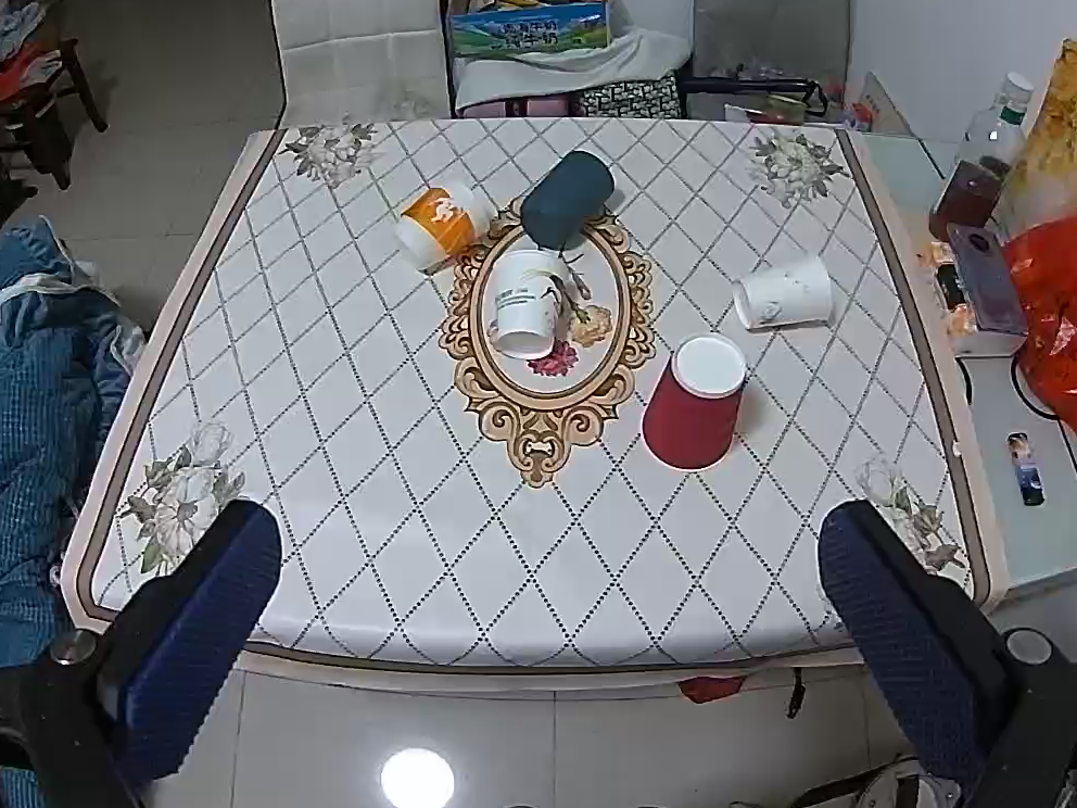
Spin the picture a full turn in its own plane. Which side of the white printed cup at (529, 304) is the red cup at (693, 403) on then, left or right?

right

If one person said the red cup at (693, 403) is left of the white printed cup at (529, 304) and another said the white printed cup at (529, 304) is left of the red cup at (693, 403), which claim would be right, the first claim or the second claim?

the second claim

